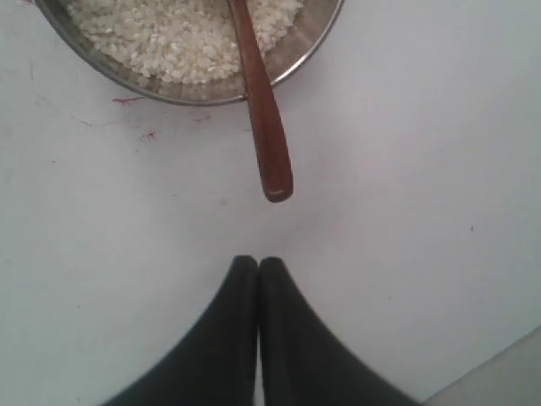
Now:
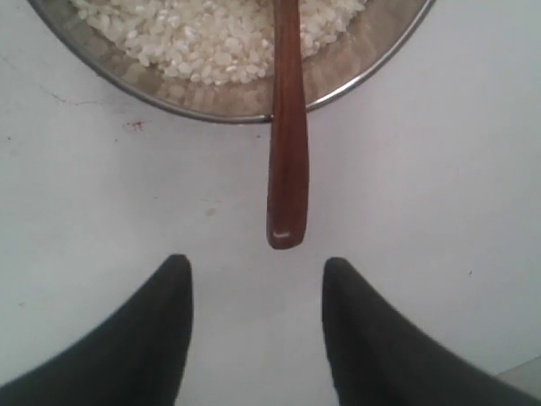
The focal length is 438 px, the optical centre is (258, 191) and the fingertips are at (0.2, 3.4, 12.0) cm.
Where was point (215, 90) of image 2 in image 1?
[203, 88]
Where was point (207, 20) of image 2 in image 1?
[187, 36]
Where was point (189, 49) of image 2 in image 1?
[177, 59]
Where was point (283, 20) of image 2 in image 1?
[238, 20]
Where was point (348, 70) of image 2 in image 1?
[300, 51]
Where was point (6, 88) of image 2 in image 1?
[47, 121]
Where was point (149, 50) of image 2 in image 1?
[148, 64]
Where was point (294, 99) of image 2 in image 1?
[258, 76]
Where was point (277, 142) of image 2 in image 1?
[253, 110]
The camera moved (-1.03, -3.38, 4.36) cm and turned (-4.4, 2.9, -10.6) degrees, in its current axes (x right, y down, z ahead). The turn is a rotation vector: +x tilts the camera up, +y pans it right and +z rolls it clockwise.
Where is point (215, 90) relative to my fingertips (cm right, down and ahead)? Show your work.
Same point in image 1: (203, 88)
Lens distortion: small
With the camera's turn undone = (203, 88) rotated by (4.4, -2.9, 10.6) degrees = (203, 40)
Shift in y = 40 - 90 = -50 px
Pixels from centre = 40 - 191 = -151 px
Depth = (focal length · move down - pixels from centre · move ahead) / shift = (438 · (-3.38) - (-151) · 4.36) / (-50) = (-1480.44 - (-658.36)) / (-50) = -822.08 / (-50) = 16.4 cm
Right of the camera = (x - centre x) · depth / focal length = (215 - 258) · 16.4 / 438 = -1.6 cm
Down from the camera = (y - centre y) · depth / focal length = (90 - 191) · 16.4 / 438 = -3.8 cm
From the fingertips = (right, down, depth) - fingertips = (-1.6, -3.8, 16.4) - (0.2, 3.4, 12.0) = (-1.8, -7.2, 4.4) cm
Between the fingers? no
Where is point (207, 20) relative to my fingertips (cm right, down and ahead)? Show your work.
Same point in image 1: (187, 36)
Lens distortion: small
With the camera's turn undone = (187, 36) rotated by (4.4, -2.9, 10.6) degrees = (196, -17)
Shift in y = -17 - 20 = -37 px
Pixels from centre = -17 - 191 = -208 px
Depth = (focal length · move down - pixels from centre · move ahead) / shift = (438 · (-3.38) - (-208) · 4.36) / (-37) = (-1480.44 - (-906.88)) / (-37) = -573.56 / (-37) = 15.5 cm
Right of the camera = (x - centre x) · depth / focal length = (207 - 258) · 15.5 / 438 = -1.8 cm
Down from the camera = (y - centre y) · depth / focal length = (20 - 191) · 15.5 / 438 = -6.1 cm
From the fingertips = (right, down, depth) - fingertips = (-1.8, -6.1, 15.5) - (0.2, 3.4, 12.0) = (-2.0, -9.5, 3.5) cm
Between the fingers? no
